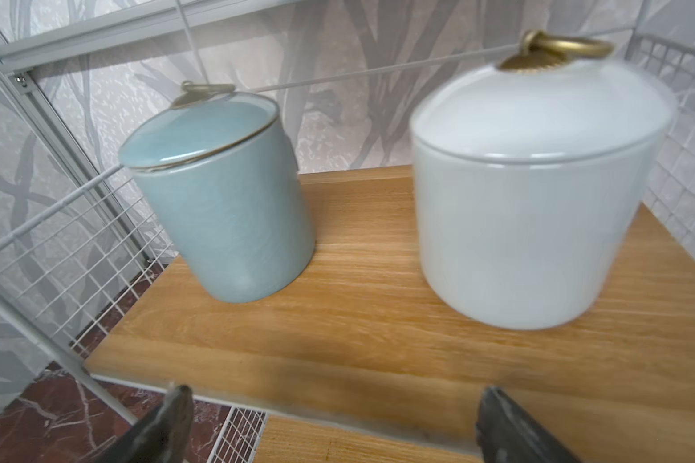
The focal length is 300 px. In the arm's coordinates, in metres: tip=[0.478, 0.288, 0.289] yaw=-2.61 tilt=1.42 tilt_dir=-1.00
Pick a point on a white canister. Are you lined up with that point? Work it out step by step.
White canister: at (538, 134)
Spot straight below the gripper: (351, 439)
Offset right in the image ~ 0.068 m
Offset up in the image ~ 0.032 m
Image right, in the arm's axes = (cos(yaw), sin(yaw)) = (cos(-2.61), sin(-2.61)) = (-0.862, -0.507)
Image up, in the arm's axes = (-sin(yaw), cos(yaw)) = (0.507, -0.862)
Move = offset right * image right + offset up * image up = 0.068 * (-0.862, -0.507) + 0.032 * (0.507, -0.862) = (-0.042, -0.062) m
New position = tip + move = (0.478, 0.288) + (-0.042, -0.062) = (0.436, 0.226) m
Distance to move = sqrt((-0.042)**2 + (-0.062)**2) = 0.075 m
Lined up (within 0.02 m)? 0.075 >= 0.02, so no
